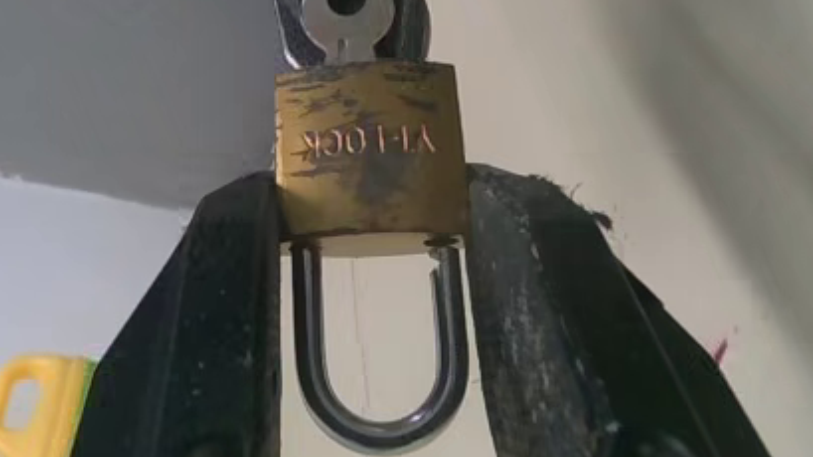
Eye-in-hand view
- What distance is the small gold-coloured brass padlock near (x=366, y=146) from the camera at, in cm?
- 9.6 cm
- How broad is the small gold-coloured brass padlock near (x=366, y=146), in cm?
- 2.3 cm
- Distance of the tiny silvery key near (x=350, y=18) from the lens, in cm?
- 11.5 cm
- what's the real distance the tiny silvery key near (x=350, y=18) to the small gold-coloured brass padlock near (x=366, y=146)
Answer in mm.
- 26 mm
